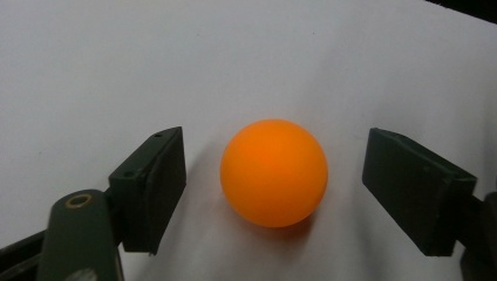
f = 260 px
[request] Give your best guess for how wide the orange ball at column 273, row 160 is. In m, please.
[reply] 0.037 m.
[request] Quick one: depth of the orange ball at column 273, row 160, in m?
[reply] 0.081 m.
